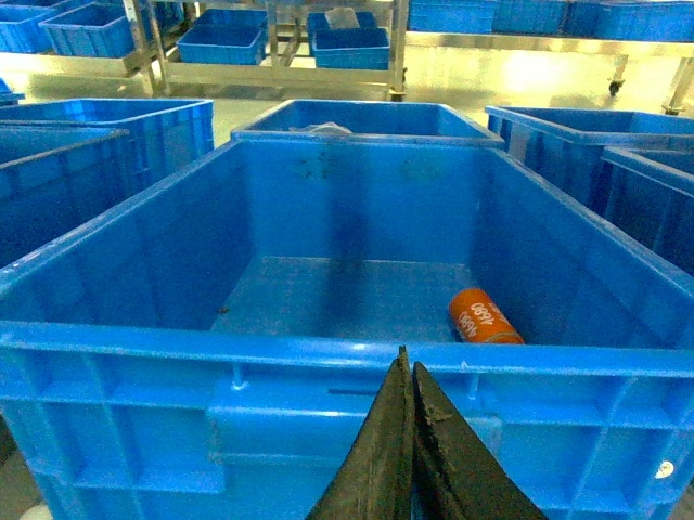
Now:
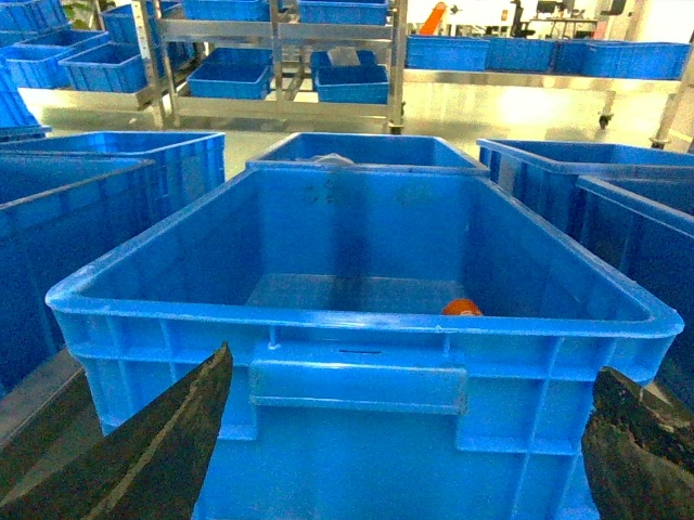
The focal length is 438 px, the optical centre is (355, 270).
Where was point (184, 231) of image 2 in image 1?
[147, 216]
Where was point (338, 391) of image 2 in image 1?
[328, 444]
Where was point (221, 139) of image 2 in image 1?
[209, 106]
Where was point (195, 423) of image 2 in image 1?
on the gripper
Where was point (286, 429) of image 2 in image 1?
[263, 481]
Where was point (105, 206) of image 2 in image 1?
[69, 183]
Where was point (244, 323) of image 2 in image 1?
[197, 357]
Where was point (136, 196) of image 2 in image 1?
[107, 171]
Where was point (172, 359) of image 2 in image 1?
[106, 400]
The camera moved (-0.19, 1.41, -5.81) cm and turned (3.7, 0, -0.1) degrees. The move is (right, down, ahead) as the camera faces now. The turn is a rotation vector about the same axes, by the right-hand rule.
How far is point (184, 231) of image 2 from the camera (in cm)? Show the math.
In image 1: (147, 216)
Lens distortion: small
Without the rotation = (147, 216) rotated by (-3.7, 0, 0.1) degrees = (148, 244)
Shift in x = 148 − 184 = -36 px
Pixels from centre = 148 − 355 = -207 px
Depth = (focal length × move right − pixels from centre × move ahead) / shift = (438 × (-0.19) − (-207) × (-5.81)) / (-36) = (-83.22 − 1202.67) / (-36) = -1285.89 / (-36) = 35.7 cm
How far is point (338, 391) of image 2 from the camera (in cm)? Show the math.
In image 1: (328, 444)
Lens distortion: small
Without the rotation = (328, 444) rotated by (-3.7, 0, 0.1) degrees = (327, 478)
Shift in y = 478 − 391 = 87 px
Pixels from centre = 478 − 270 = 208 px
Depth = (focal length × move down − pixels from centre × move ahead) / shift = (438 × 1.41 − 208 × (-5.81)) / 87 = (617.58 − (-1208.48)) / 87 = 1826.06 / 87 = 21.0 cm
